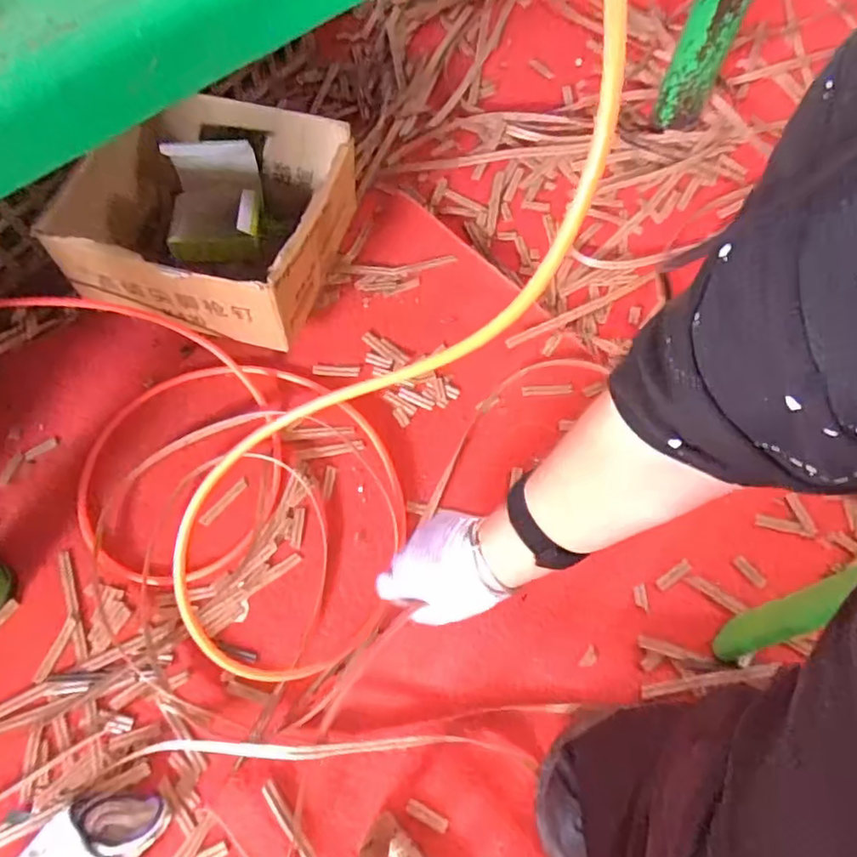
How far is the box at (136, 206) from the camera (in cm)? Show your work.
Edges: (73, 168), (341, 249)
True span: about 32.0 cm
Apparent span = sqrt((341 - 73)^2 + (249 - 168)^2) = 280 px
Focal length: about 610 px
Depth = focal length * true span / apparent span = 610 * 32.0 / 280 = 69.7 cm
